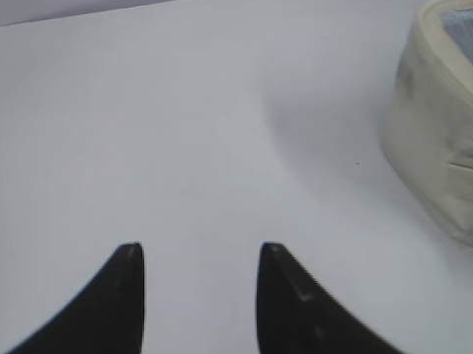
fingertips to the bag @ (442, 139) along approach axis: 23.6 cm.
the bag horizontal side vs hand: Right.
